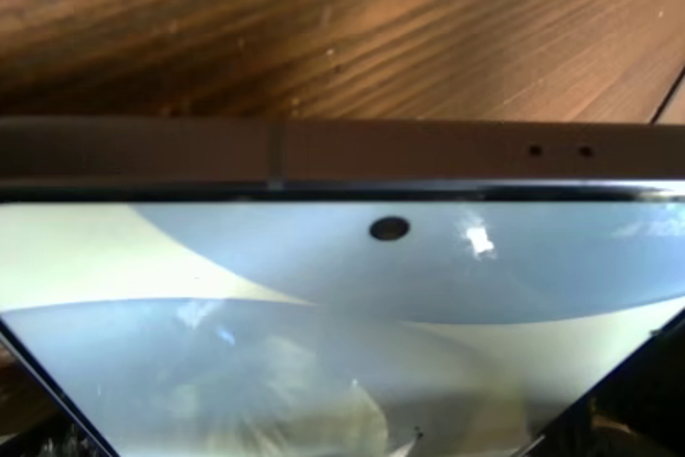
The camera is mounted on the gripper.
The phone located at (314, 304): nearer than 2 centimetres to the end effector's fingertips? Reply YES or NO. NO
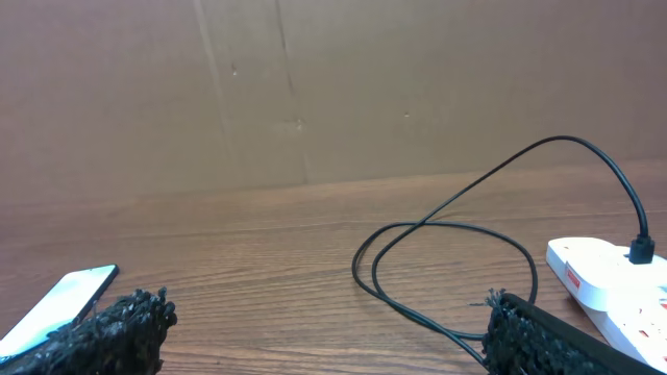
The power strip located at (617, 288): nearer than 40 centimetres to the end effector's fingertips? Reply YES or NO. YES
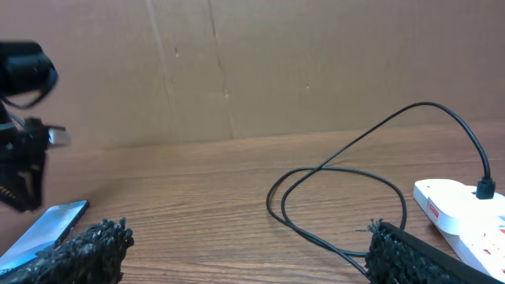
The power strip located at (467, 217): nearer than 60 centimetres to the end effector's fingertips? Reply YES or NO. YES
